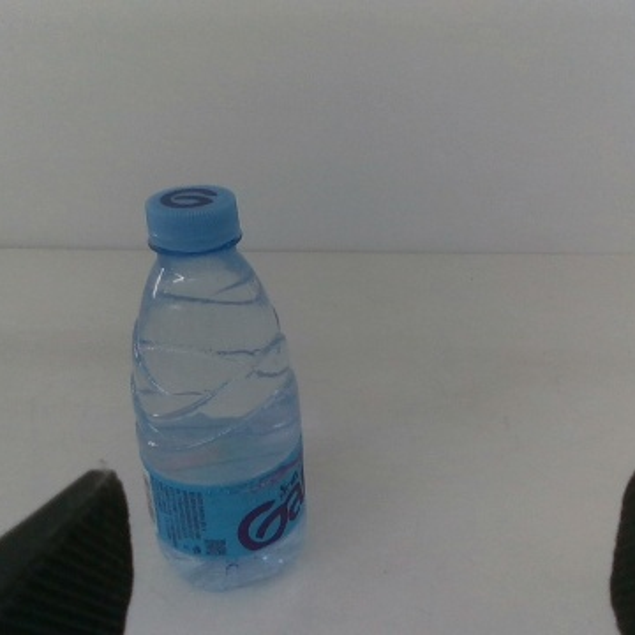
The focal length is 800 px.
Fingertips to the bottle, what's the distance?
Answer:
About 17.3 cm.
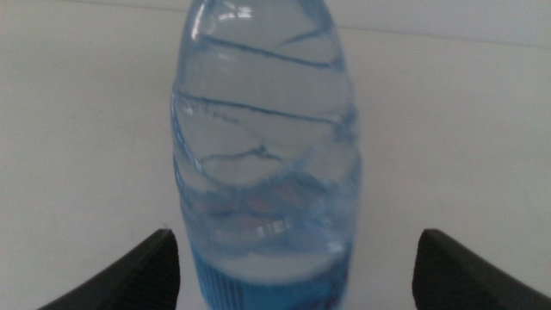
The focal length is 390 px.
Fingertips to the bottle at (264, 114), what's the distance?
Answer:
About 20.8 cm.
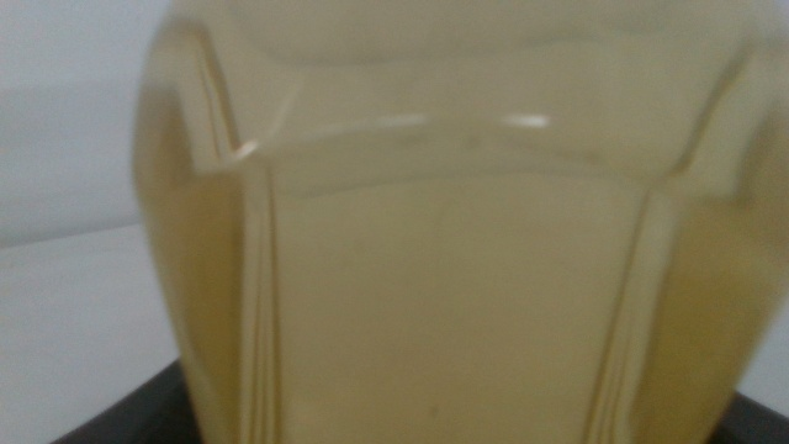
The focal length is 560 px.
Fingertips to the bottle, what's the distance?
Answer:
About 18.9 cm.
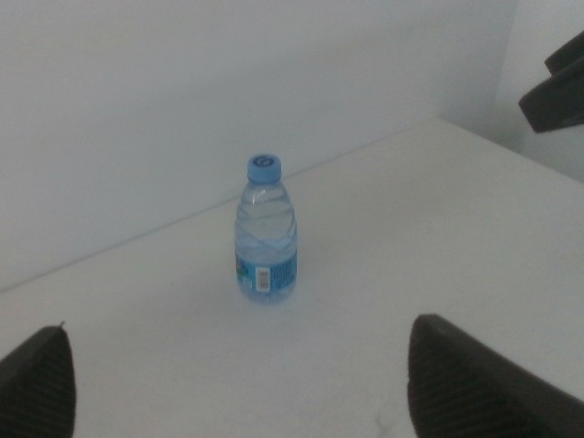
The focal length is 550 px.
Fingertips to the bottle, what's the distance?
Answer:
About 41.3 cm.
